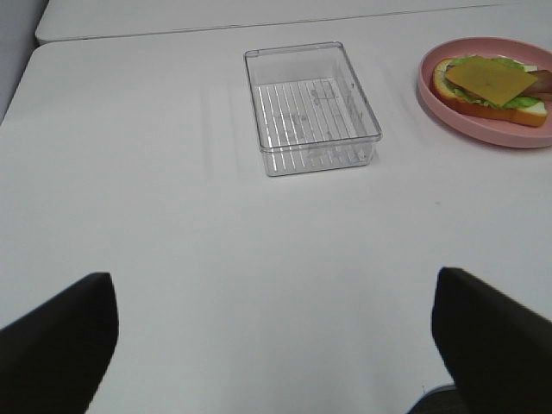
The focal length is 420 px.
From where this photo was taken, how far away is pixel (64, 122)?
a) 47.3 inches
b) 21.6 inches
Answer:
b
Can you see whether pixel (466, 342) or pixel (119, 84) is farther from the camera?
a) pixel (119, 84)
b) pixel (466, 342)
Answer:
a
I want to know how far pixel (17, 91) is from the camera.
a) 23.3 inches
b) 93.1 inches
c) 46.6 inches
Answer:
a
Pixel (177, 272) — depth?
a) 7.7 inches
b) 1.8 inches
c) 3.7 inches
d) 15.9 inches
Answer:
d
